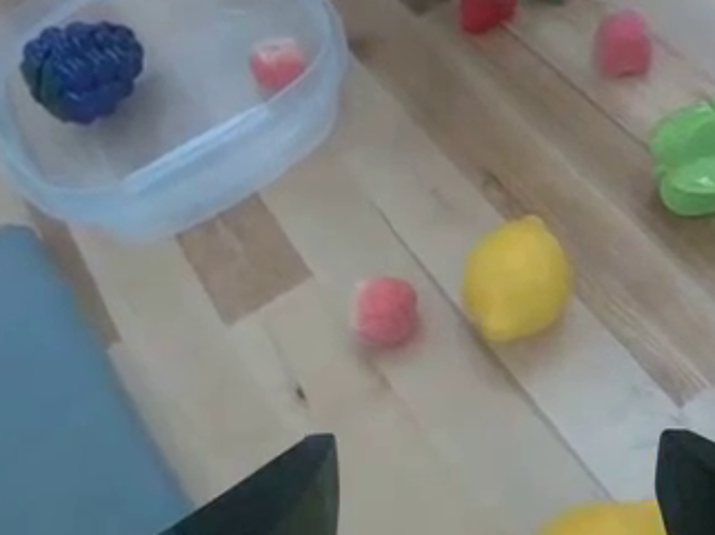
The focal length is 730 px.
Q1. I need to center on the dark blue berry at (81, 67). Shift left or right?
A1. The dark blue berry at (81, 67) lies to the gripper's left.

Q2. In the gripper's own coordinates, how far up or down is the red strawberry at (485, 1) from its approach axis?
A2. In the gripper frame, the vertical correction needed to align with the red strawberry at (485, 1) is 87 mm up.

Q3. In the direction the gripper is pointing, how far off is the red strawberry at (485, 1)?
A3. Looking down the gripper's axis, the fingertips are behind the red strawberry at (485, 1) by 321 mm.

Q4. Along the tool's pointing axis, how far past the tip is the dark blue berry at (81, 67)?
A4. Measured along the approach axis, the fingertips are short of the dark blue berry at (81, 67) by 289 mm.

